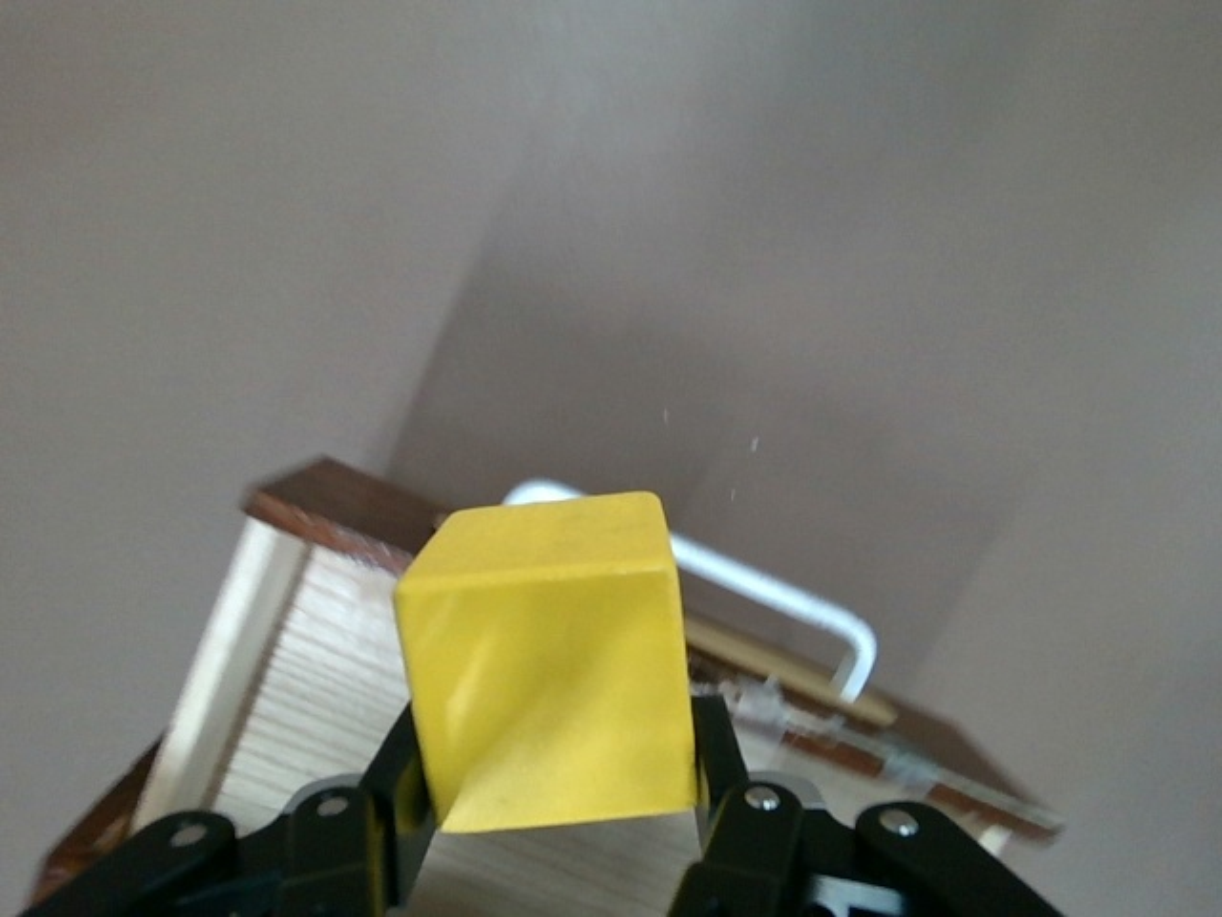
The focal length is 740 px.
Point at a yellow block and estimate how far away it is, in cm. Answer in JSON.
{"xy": [541, 616], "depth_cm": 12.0}
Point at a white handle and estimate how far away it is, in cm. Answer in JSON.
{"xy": [701, 562], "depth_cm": 28.8}
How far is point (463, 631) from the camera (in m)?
0.12
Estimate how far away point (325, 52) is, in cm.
37.6
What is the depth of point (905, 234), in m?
0.41
